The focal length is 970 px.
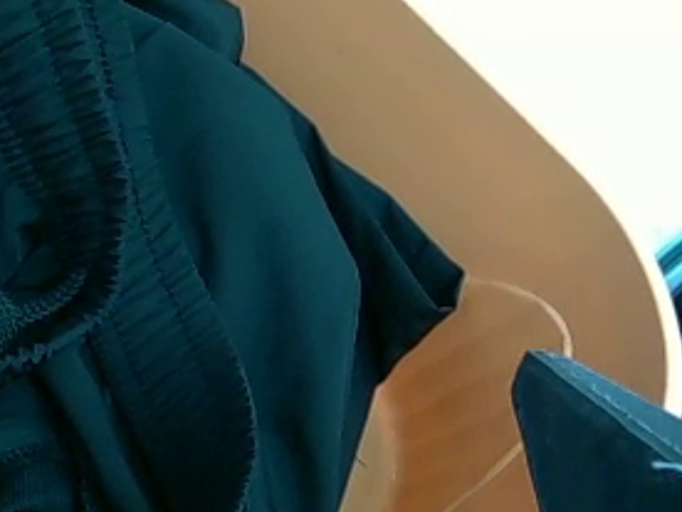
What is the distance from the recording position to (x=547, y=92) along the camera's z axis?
0.64 m

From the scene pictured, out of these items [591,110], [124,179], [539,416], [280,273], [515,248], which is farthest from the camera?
[591,110]

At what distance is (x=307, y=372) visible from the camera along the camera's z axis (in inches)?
12.22

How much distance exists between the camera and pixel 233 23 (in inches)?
13.23

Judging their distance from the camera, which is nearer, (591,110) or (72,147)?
(72,147)

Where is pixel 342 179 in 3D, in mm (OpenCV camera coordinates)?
(0, -29, 366)

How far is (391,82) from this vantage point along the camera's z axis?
352mm

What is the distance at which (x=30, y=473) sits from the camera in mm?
257

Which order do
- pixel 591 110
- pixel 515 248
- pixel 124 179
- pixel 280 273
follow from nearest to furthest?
pixel 124 179 < pixel 280 273 < pixel 515 248 < pixel 591 110

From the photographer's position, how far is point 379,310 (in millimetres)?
374

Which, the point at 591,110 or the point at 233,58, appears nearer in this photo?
the point at 233,58

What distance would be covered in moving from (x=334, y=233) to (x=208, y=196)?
4.7cm

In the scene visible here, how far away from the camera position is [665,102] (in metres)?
0.70

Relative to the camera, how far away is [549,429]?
140mm

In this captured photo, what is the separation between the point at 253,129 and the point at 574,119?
0.38 m

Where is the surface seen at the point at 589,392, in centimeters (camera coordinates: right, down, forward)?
(3.2, 1.7, 12.7)

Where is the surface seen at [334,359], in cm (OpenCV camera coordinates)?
(-0.2, 3.4, 31.4)

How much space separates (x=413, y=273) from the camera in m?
0.38

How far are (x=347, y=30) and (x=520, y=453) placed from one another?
0.541 ft

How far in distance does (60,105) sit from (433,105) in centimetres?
14.7

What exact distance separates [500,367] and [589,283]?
0.174ft

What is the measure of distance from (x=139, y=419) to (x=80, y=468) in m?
0.02

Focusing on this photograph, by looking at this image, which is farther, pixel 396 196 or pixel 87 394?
pixel 396 196
